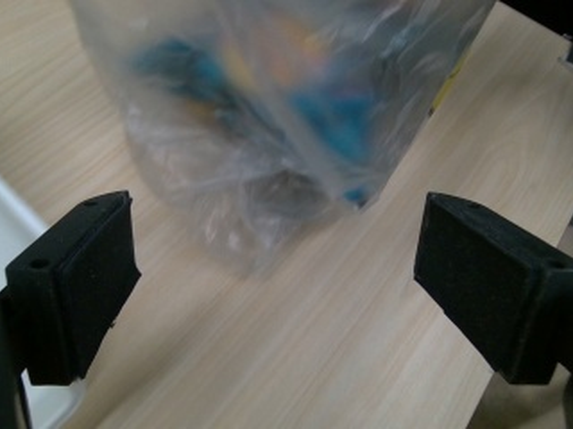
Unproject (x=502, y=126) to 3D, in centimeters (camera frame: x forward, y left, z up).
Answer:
(33.9, -17.8, 7.4)

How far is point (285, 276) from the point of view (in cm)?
24.3

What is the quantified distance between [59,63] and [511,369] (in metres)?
0.33

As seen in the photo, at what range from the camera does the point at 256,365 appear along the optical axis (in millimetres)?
217

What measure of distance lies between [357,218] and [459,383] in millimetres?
115

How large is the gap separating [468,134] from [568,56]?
0.17 meters

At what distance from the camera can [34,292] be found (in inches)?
2.54

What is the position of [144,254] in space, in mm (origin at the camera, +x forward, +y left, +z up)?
(231, 87, -25)

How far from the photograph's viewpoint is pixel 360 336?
0.776ft

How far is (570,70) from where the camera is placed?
0.39m

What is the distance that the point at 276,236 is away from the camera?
254 mm

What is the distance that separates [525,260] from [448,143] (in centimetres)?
26.7

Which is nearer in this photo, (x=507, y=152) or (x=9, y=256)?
(x=9, y=256)

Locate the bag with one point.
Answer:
(274,88)

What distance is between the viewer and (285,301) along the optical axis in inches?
9.32

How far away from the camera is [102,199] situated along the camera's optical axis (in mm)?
93

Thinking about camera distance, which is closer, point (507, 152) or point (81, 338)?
point (81, 338)

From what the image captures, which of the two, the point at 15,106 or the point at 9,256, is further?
the point at 15,106
